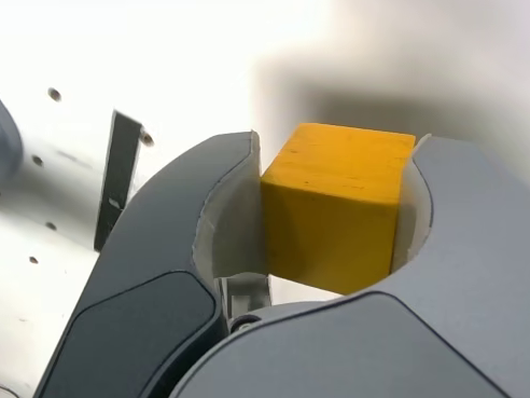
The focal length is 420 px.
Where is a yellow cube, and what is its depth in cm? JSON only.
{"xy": [334, 208], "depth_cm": 11.4}
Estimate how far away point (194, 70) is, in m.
0.226
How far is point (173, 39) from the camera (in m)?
0.218
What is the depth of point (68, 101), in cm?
26.3
